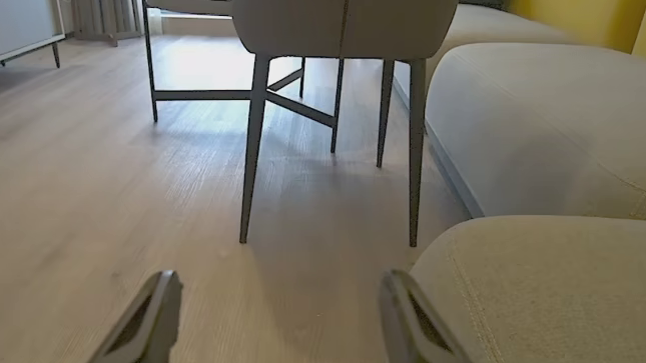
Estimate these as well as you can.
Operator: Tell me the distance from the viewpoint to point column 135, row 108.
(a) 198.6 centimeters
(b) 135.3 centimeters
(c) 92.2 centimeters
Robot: a
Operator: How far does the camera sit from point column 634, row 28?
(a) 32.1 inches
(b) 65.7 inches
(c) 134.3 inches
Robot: b
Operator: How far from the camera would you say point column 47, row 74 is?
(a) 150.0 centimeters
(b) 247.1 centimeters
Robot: b
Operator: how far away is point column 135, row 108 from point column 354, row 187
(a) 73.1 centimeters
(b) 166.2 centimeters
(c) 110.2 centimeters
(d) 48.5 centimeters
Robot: c
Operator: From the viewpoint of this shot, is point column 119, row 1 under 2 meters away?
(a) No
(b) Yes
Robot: a
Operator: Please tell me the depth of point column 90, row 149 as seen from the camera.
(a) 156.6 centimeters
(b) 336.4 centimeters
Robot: a
